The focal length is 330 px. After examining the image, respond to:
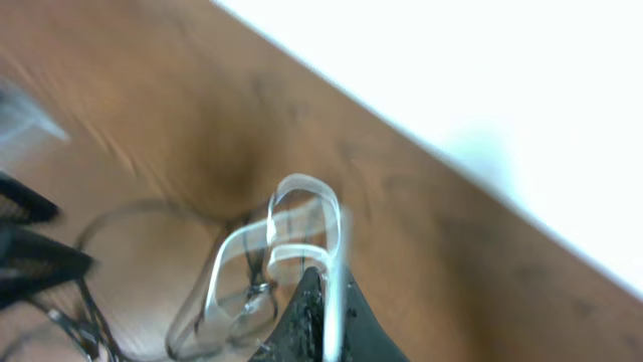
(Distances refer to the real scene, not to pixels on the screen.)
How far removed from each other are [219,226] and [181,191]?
79 millimetres

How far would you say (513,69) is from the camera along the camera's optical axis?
389 millimetres

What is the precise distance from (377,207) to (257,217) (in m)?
0.18

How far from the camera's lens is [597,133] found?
37.7 cm

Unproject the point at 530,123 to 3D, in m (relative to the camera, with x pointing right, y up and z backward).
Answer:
(0.277, 0.074, -0.421)

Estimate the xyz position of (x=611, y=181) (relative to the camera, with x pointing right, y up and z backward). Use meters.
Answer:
(0.369, -0.002, -0.406)

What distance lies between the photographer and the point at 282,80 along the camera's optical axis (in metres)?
0.58

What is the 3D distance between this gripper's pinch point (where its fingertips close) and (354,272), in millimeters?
377

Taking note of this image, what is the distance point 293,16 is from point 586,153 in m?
0.48

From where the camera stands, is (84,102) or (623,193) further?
(84,102)

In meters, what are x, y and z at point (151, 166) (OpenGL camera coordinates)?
(-0.249, 0.020, -0.483)

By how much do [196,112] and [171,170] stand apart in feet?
0.36

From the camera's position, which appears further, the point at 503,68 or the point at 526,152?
the point at 526,152

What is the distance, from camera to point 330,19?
20.22 inches

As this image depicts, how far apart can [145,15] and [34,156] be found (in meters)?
0.32

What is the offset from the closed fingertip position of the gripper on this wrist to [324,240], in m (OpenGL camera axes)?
(0.008, -0.054, -0.378)

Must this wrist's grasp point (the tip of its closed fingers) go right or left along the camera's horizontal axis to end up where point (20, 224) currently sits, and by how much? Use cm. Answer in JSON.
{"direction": "left", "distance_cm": 23.7}

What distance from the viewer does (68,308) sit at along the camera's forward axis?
395 mm

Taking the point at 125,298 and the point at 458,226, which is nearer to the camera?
the point at 125,298

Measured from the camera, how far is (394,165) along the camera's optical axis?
53.6 centimetres

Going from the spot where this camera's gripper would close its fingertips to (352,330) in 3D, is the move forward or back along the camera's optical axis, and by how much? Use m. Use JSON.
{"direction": "back", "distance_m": 0.034}

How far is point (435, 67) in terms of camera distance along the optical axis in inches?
17.86

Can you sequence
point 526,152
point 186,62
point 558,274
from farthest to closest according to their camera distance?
point 186,62
point 558,274
point 526,152

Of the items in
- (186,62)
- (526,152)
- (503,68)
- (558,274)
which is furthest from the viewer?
(186,62)

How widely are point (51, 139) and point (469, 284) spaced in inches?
25.68

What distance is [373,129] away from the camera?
1.838 ft

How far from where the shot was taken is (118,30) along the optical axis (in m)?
0.58
